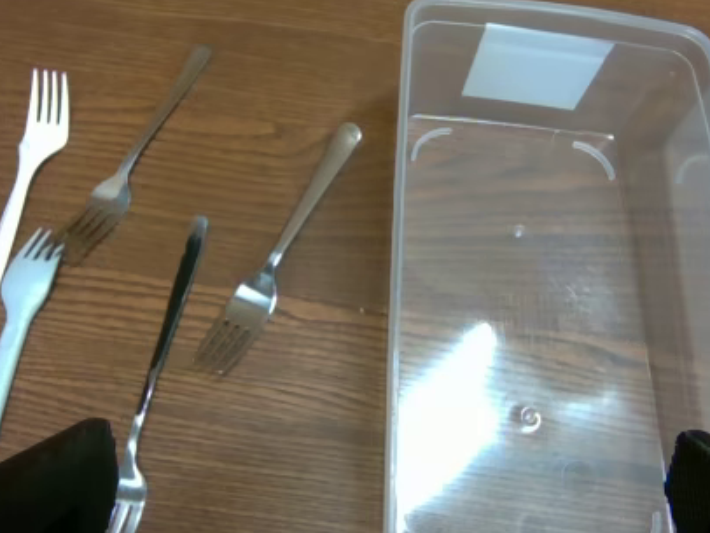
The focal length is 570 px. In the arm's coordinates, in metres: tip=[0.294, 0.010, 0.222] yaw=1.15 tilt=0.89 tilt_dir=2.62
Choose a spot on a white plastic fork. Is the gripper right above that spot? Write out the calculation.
White plastic fork: at (49, 100)
Going straight down, the gripper lands at: (338, 486)
Error right in the image ≈ -0.203 m
Error up in the image ≈ 0.236 m
Image right, in the arm's axes = (cos(yaw), sin(yaw)) = (cos(1.15), sin(1.15)) = (0.408, 0.913)
Image up, in the arm's axes = (-sin(yaw), cos(yaw)) = (-0.913, 0.408)
Move = error right × image right + error up × image up = -0.203 × (0.408, 0.913) + 0.236 × (-0.913, 0.408) = (-0.298, -0.089) m
Goal = tip + move = (0.294, 0.010) + (-0.298, -0.089) = (-0.004, -0.079) m
Length of the move = √((-0.298)² + (-0.089)²) = 0.311 m
Lined up (within 0.02 m)? 0.311 ≥ 0.02, so no
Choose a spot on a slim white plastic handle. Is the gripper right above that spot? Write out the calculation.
Slim white plastic handle: at (27, 168)
Going straight down, the gripper lands at: (338, 486)
Error right in the image ≈ -0.203 m
Error up in the image ≈ 0.182 m
Image right, in the arm's axes = (cos(yaw), sin(yaw)) = (cos(1.15), sin(1.15)) = (0.408, 0.913)
Image up, in the arm's axes = (-sin(yaw), cos(yaw)) = (-0.913, 0.408)
Move = error right × image right + error up × image up = -0.203 × (0.408, 0.913) + 0.182 × (-0.913, 0.408) = (-0.249, -0.111) m
Goal = tip + move = (0.294, 0.010) + (-0.249, -0.111) = (0.045, -0.101) m
Length of the move = √((-0.249)² + (-0.111)²) = 0.273 m
Lined up (within 0.02 m)? 0.273 ≥ 0.02, so no
